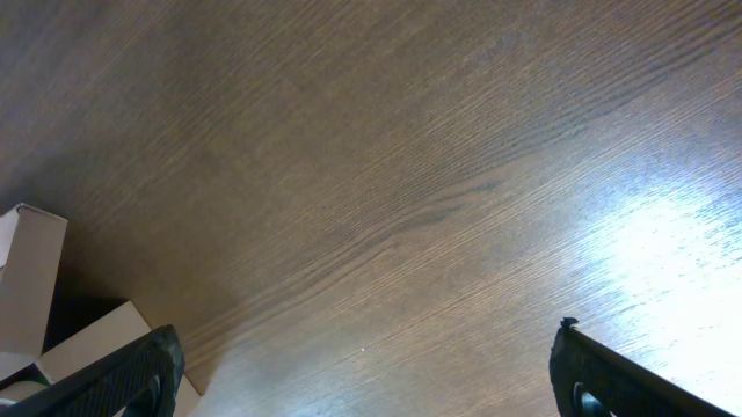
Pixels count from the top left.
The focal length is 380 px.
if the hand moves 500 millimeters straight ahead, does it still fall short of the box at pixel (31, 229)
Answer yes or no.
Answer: No
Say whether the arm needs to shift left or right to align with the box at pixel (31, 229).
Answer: The lateral correction needed for the box at pixel (31, 229) is to the left.
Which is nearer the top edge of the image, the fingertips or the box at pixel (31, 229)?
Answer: The box at pixel (31, 229) is nearer the top of the image than the fingertips.
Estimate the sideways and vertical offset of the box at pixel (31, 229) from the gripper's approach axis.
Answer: The in-plane displacement from the gripper axis to the box at pixel (31, 229) amounts to 311 millimeters left and 91 millimeters down.
